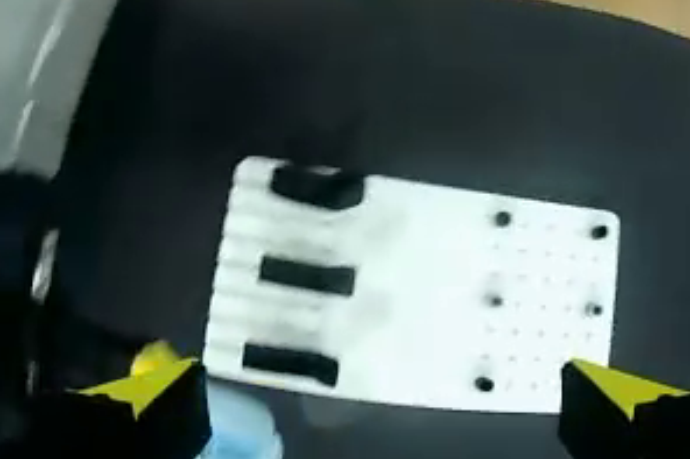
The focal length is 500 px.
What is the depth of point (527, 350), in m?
0.34
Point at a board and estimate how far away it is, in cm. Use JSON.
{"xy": [458, 308], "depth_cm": 34.1}
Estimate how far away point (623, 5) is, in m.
1.33
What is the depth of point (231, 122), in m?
0.37
